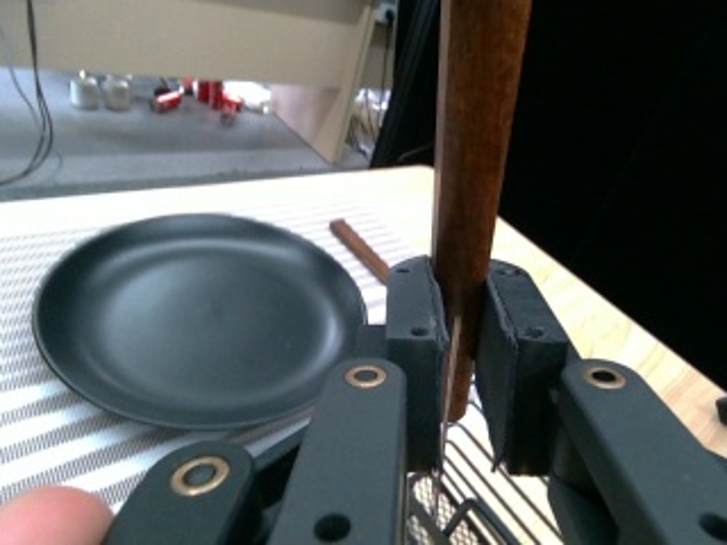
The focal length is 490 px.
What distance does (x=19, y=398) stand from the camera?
0.960 ft

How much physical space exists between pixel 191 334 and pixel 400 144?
136.0 cm

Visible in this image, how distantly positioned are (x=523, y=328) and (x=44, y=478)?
27.8cm

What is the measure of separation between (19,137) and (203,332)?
5.528 ft

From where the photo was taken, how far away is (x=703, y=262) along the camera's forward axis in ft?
2.813

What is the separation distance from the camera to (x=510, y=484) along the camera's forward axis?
0.311 metres

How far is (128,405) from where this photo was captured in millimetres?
281

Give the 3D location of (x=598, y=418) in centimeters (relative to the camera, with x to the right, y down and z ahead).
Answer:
(3.0, 1.9, 6.1)

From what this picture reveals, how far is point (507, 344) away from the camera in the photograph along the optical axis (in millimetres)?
78

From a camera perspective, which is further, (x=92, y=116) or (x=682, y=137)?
(x=92, y=116)

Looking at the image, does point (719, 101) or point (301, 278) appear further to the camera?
point (719, 101)

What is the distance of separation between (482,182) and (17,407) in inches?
12.04

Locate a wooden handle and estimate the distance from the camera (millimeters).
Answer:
[473, 171], 83 millimeters

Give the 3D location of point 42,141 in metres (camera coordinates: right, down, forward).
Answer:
(-1.011, -0.414, 1.659)

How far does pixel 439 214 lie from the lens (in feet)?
0.298

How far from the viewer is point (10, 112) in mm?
1744

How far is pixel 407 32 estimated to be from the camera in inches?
59.51

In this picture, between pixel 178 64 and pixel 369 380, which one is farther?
pixel 178 64
